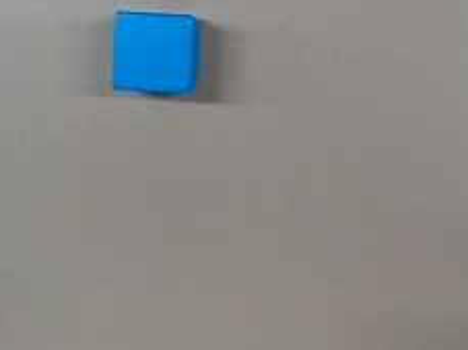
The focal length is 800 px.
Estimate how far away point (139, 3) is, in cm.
53.8
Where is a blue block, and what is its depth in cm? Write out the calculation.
Pixel: (153, 60)
Edges: (115, 51), (197, 54)
Apparent span = √((197 - 115)² + (54 - 51)²) = 82 px
Physical span ≈ 5.1 cm
Depth = focal length × physical span / apparent span = 800 × 5.1 / 82 = 49.8 cm
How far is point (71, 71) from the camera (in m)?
0.548
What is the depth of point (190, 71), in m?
0.496
